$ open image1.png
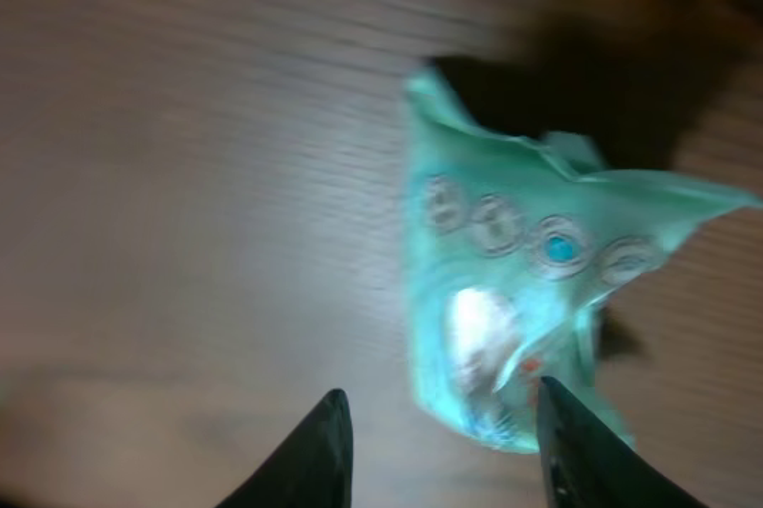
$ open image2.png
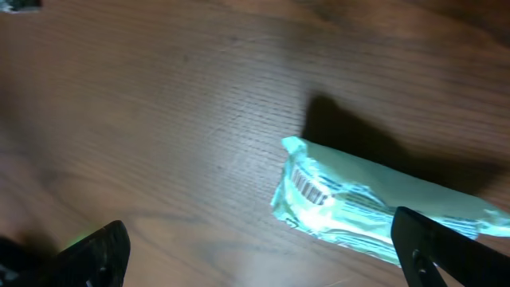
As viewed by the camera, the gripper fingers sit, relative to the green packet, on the left.
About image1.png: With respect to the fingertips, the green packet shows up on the right side of the frame.
